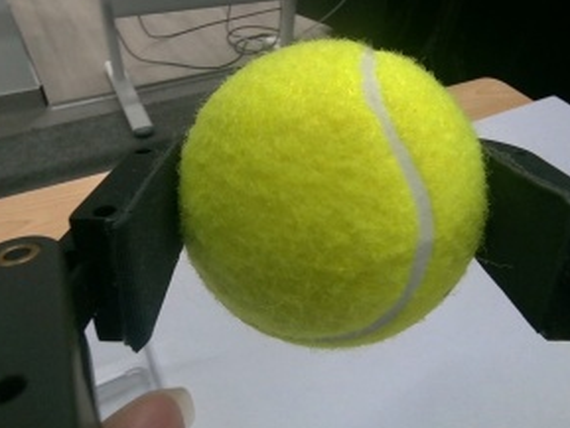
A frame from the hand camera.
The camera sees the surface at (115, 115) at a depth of 163 cm.
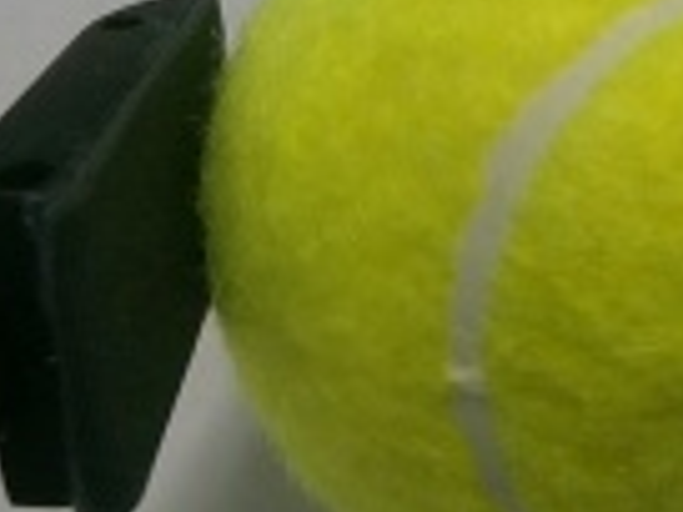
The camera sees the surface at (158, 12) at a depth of 10 cm.
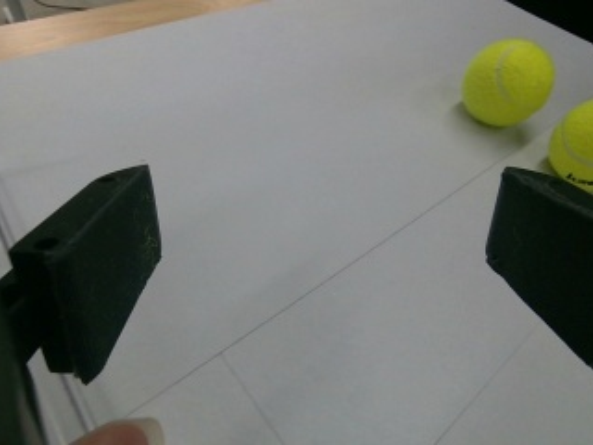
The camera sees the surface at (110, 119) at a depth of 29 cm.
